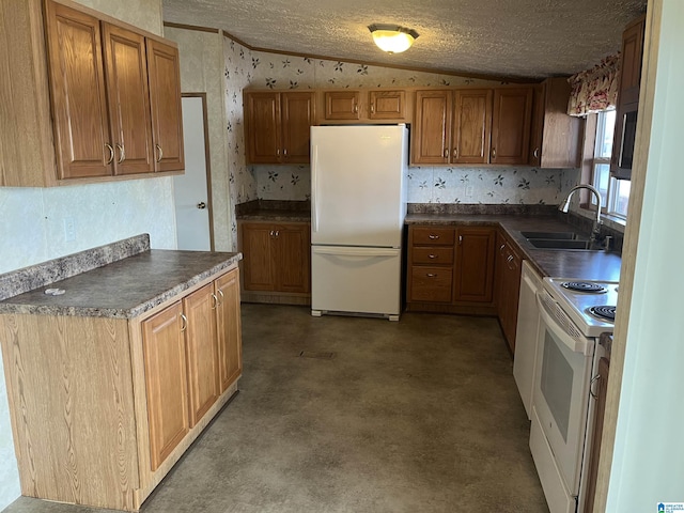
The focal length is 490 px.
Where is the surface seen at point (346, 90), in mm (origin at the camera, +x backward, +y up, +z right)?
(-4730, 1591, 46)

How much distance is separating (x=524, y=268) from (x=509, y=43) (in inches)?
59.1

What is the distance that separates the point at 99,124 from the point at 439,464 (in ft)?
7.43

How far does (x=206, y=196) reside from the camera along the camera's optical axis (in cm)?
471

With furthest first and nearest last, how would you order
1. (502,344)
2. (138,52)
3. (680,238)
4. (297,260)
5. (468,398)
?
(297,260), (502,344), (468,398), (138,52), (680,238)

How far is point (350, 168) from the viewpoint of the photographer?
14.1ft

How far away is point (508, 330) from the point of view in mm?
3783

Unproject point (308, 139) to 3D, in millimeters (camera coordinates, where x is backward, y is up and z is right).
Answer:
(-4883, 1156, -333)

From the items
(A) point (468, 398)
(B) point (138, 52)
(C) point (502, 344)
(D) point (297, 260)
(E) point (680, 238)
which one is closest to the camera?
(E) point (680, 238)

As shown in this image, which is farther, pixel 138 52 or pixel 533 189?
pixel 533 189

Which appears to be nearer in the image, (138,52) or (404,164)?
(138,52)

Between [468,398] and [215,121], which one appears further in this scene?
[215,121]

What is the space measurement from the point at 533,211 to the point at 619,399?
13.8ft

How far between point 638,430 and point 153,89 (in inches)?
102

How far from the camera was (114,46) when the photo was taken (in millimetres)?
2289

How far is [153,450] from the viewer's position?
212 cm

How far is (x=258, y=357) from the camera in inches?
147

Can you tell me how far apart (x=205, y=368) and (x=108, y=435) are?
0.63 m

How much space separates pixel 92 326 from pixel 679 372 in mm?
1940

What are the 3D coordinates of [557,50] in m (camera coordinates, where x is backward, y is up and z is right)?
(-3.31, 1.38, 1.44)

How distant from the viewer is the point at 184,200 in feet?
15.6

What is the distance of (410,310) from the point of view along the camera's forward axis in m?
4.81

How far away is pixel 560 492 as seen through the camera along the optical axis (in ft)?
6.26
